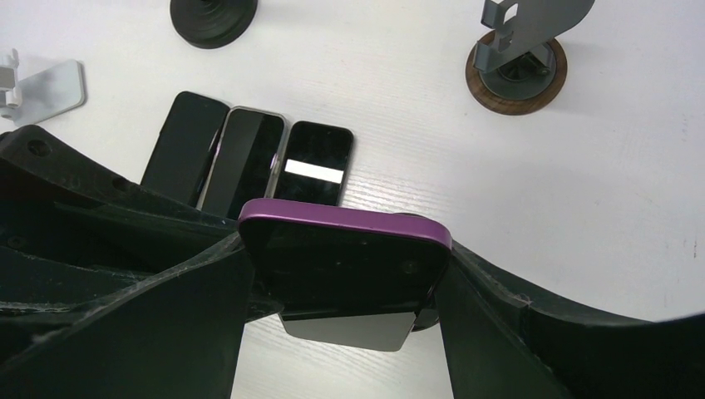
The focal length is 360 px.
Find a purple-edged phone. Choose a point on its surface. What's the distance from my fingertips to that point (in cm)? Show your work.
Where the fingertips would meet: at (343, 242), depth ≈ 14.9 cm
Purple-edged phone: at (351, 263), depth ≈ 12.3 cm
Forward = object depth − fingertip depth = 12.3 − 14.9 = -2.6 cm
Right of the fingertips ≈ 0.3 cm
Down from the fingertips ≈ 0.4 cm
Distance = √(forward² + right² + down²) = √((-2.6)² + 0.3² + 0.4²) = 2.6 cm
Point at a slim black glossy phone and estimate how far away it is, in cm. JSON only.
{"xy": [243, 170], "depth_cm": 39.4}
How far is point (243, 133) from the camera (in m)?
0.40
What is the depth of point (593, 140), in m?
0.33
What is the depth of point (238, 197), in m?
0.39
